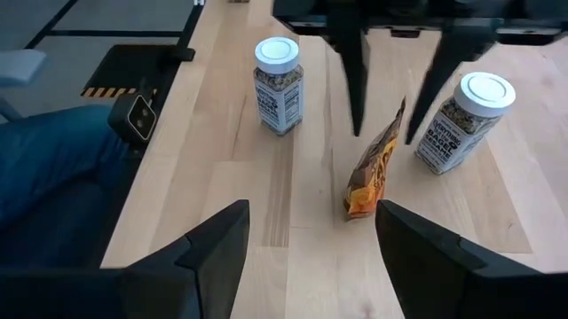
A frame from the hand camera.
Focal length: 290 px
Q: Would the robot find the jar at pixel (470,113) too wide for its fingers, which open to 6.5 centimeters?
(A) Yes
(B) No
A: B
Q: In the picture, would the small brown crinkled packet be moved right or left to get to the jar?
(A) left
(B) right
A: B
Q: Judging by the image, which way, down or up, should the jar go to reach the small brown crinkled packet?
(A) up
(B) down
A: B
